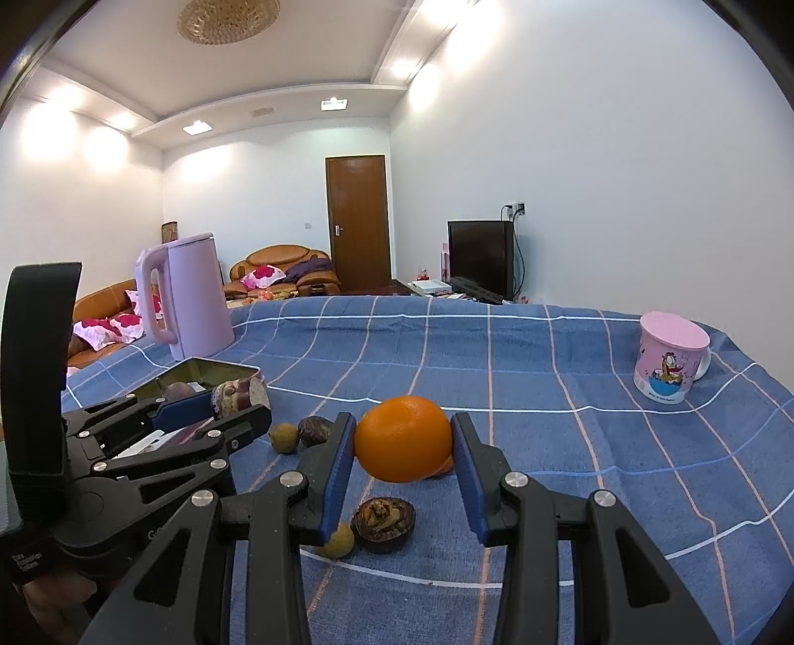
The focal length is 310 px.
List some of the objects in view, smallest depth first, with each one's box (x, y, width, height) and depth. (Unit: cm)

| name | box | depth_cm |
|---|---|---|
| green round fruit | [317, 522, 38, 37] | 14.4 |
| pink electric kettle | [134, 233, 100, 128] | 44.3 |
| black television | [448, 220, 67, 83] | 174.2 |
| pink floral pillow | [241, 265, 45, 25] | 321.9 |
| brown leather sofa | [224, 245, 116, 54] | 361.0 |
| brown wooden door | [326, 155, 66, 138] | 394.1 |

